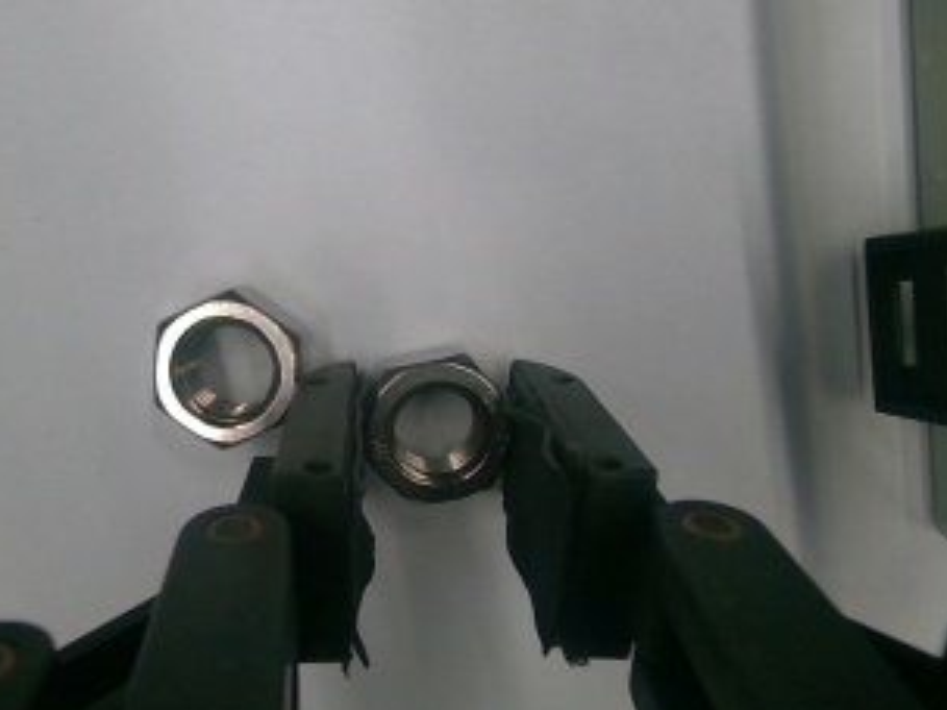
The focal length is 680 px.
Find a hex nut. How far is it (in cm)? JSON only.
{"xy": [220, 417], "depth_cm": 10.0}
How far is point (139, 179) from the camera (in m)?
0.102
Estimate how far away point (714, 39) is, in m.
0.100
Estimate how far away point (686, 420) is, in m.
0.109
